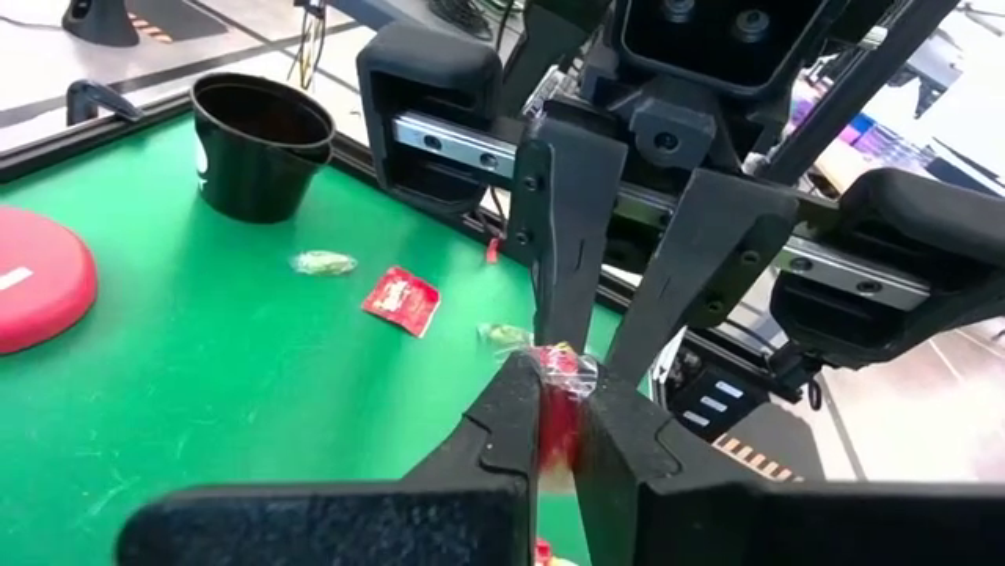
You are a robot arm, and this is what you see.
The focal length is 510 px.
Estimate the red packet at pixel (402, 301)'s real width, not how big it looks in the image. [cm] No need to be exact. 7 cm
